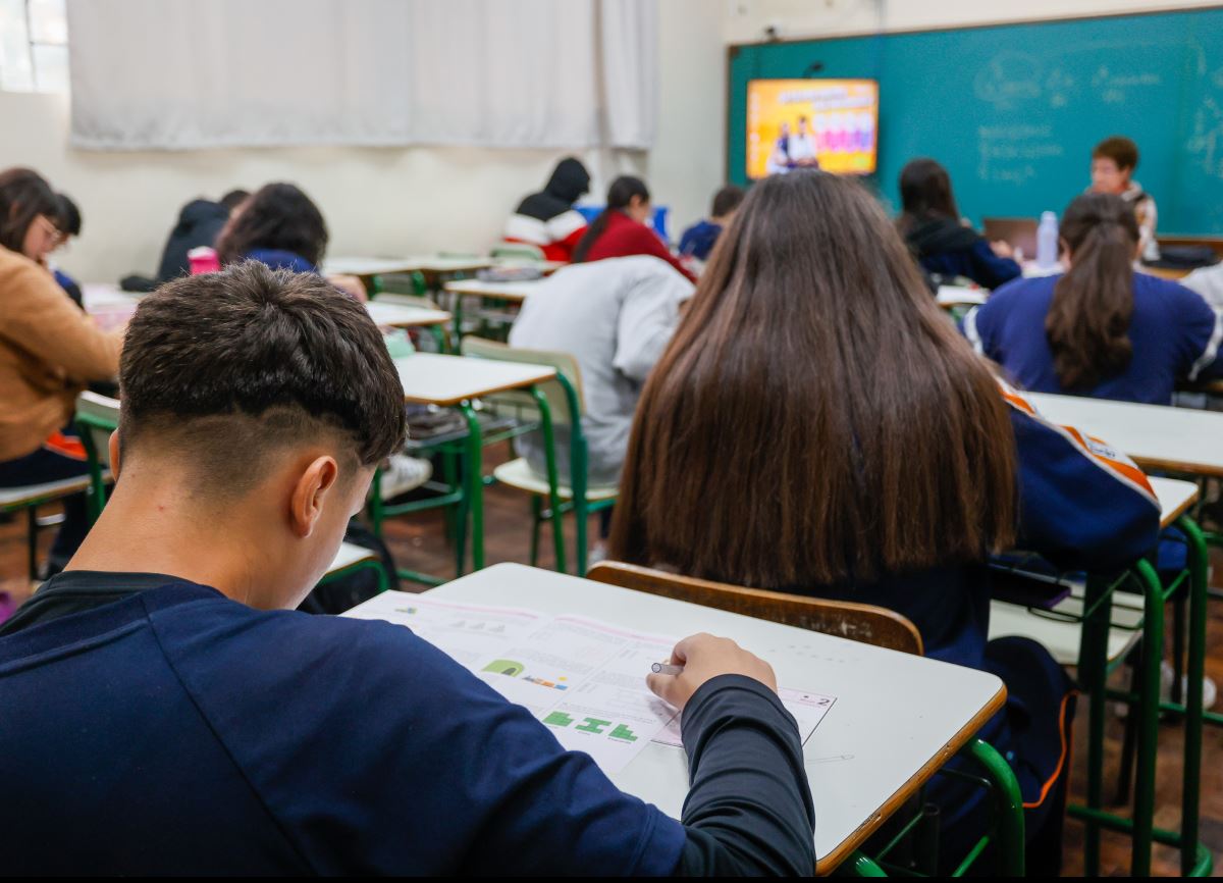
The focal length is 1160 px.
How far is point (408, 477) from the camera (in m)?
3.240
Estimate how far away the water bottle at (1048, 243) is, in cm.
537.5
